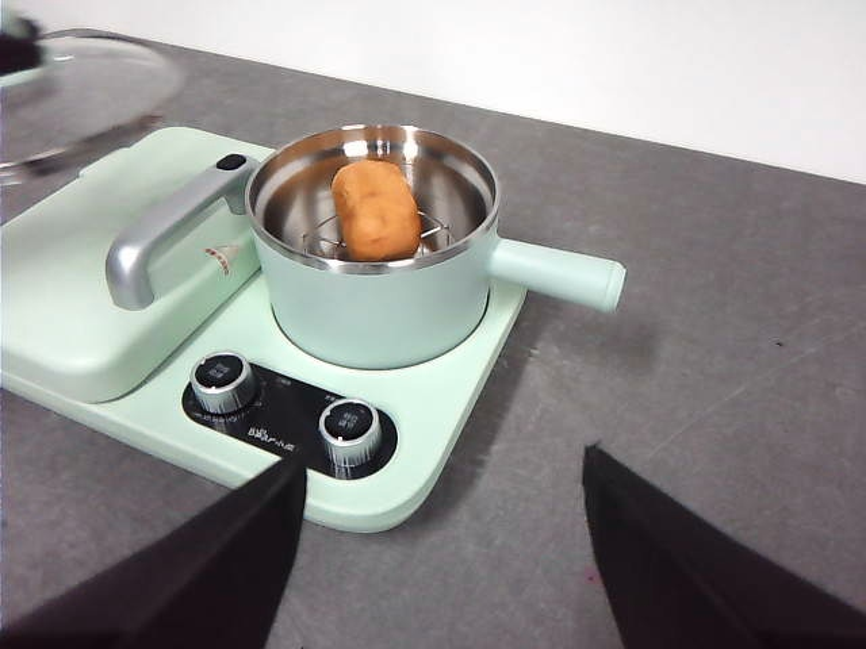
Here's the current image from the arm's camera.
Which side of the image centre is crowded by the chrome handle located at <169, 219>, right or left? Left
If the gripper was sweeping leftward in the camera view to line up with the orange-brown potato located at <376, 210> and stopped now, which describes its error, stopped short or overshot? Stopped short
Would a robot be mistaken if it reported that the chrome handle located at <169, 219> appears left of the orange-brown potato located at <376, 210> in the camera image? No
